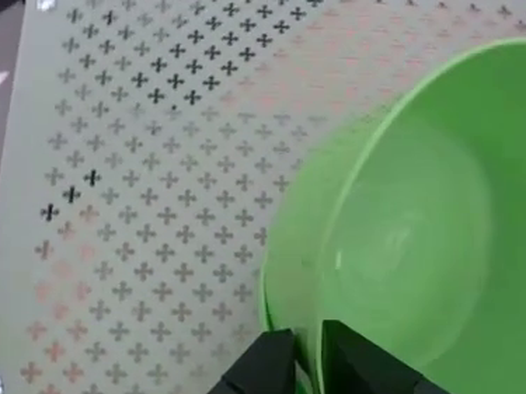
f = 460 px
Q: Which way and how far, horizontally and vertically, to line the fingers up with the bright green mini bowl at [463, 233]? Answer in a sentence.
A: The sideways and vertical offset from the gripper's axis to the bright green mini bowl at [463, 233] is 2.5 inches right and 0.3 inches up.
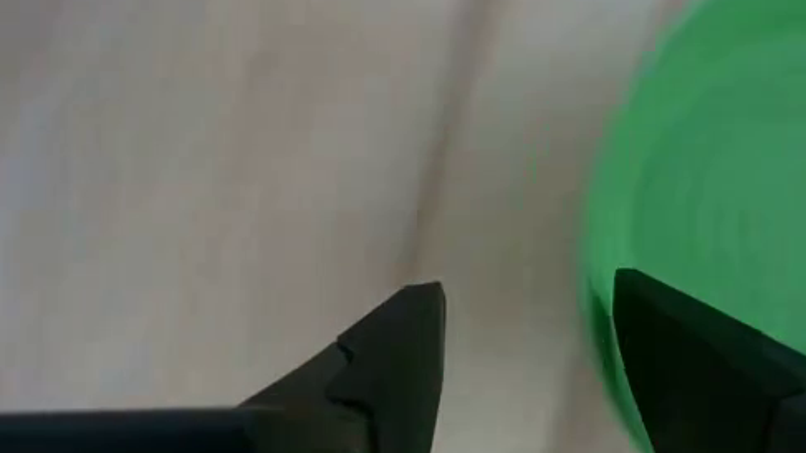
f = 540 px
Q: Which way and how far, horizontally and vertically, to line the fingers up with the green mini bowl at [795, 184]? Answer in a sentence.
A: The sideways and vertical offset from the gripper's axis to the green mini bowl at [795, 184] is 2.6 inches right and 0.6 inches up.
